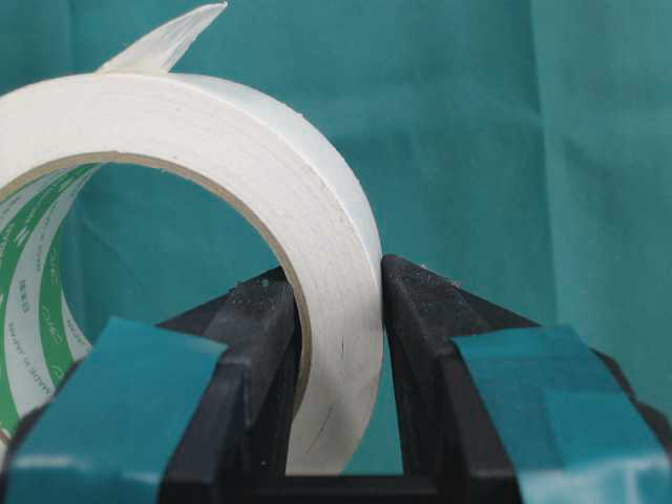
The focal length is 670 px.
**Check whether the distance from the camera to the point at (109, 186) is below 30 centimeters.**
no

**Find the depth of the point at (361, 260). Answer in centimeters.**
12.7 centimeters

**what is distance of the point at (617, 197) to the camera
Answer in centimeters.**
34.6 centimeters

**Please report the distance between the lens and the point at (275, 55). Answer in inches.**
14.3 inches

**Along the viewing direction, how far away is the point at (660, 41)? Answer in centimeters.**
34.9 centimeters

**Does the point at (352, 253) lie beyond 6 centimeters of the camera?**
yes

